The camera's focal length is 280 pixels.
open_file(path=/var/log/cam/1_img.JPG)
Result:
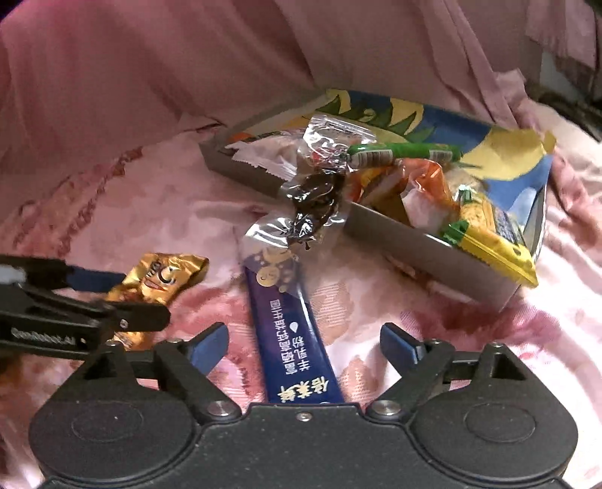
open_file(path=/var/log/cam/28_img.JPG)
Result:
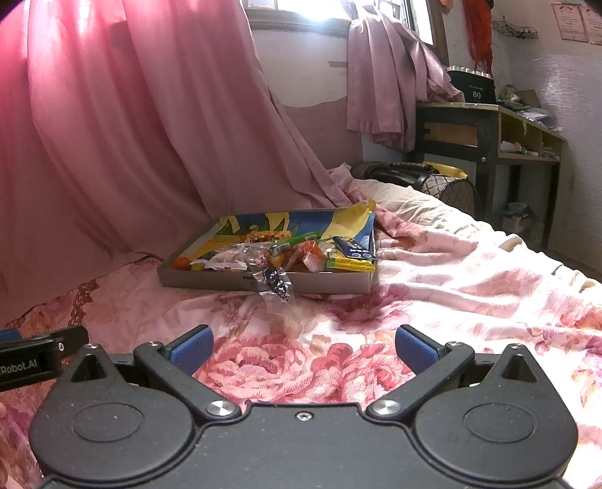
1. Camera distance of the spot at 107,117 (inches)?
17.3
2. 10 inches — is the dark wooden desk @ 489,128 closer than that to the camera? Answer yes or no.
no
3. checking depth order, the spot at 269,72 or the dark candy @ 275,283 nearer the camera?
dark candy @ 275,283
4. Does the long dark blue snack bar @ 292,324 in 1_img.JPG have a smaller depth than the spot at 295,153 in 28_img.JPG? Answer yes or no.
yes
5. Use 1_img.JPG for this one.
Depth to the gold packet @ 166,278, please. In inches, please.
7.6
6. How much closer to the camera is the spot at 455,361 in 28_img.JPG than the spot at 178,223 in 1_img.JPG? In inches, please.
7.0
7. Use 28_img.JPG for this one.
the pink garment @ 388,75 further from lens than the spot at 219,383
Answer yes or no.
yes
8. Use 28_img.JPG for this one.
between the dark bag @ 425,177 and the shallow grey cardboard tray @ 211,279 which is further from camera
dark bag
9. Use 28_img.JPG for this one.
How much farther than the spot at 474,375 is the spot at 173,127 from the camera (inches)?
17.1
